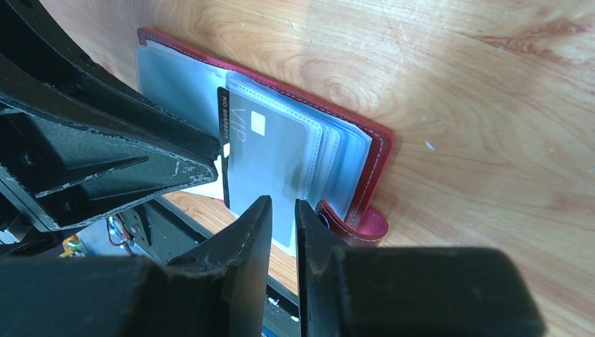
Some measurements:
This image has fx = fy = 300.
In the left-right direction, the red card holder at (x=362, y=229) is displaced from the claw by 37 mm to the right.
